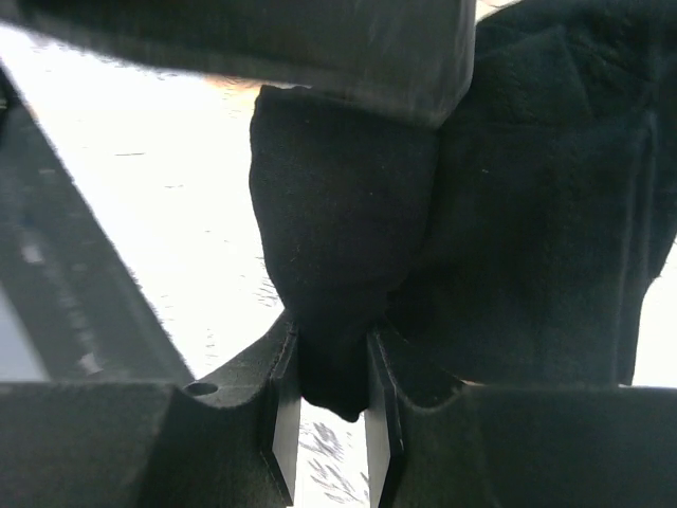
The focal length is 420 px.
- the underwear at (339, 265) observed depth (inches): 4.3
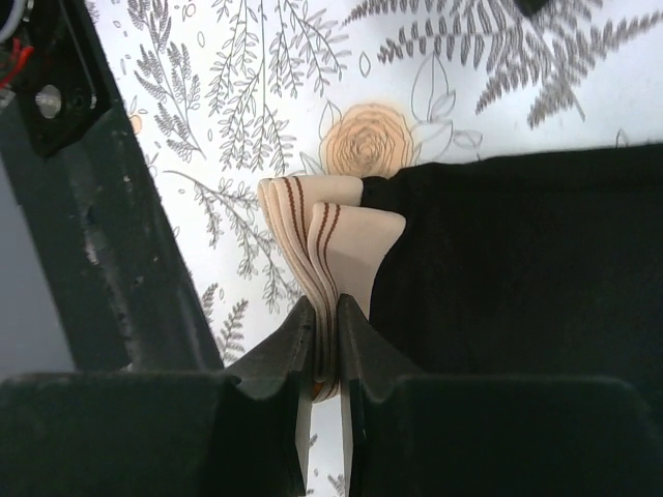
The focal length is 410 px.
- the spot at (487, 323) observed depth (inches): 5.7
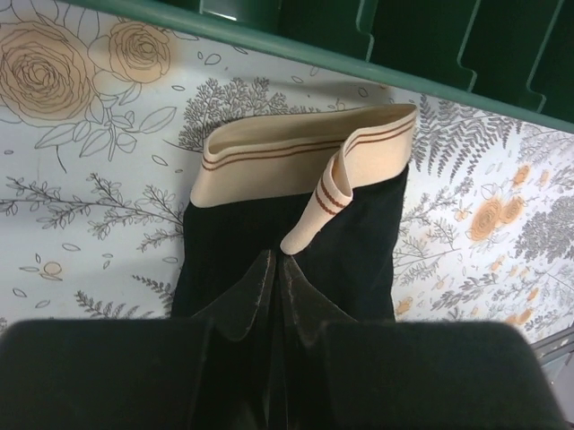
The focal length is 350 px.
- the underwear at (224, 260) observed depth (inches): 8.3
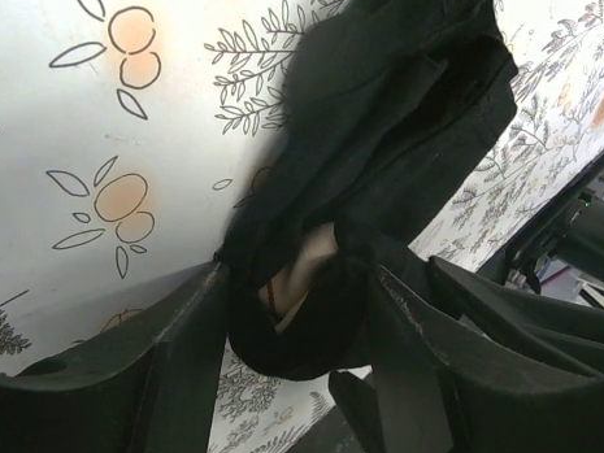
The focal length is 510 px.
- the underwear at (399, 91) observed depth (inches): 5.1
